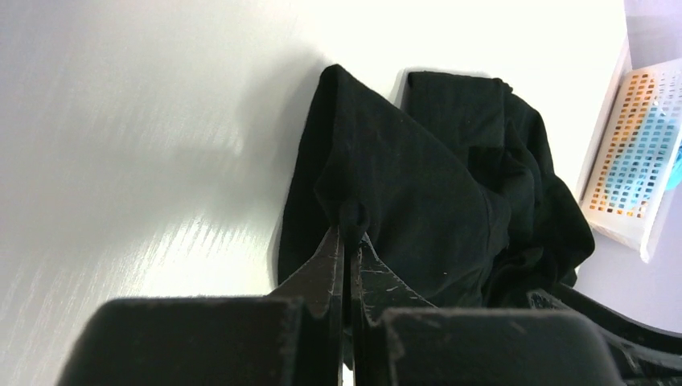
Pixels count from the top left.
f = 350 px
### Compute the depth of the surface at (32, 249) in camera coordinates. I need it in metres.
Approx. 0.115 m.

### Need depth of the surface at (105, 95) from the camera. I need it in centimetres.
Approx. 12.0 cm.

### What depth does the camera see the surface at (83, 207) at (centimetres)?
Approx. 12.2 cm.

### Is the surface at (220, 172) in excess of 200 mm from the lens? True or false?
False.

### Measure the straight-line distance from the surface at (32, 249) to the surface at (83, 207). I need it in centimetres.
Approx. 1.9 cm.

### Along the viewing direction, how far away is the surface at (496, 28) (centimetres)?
Approx. 28.8 cm.

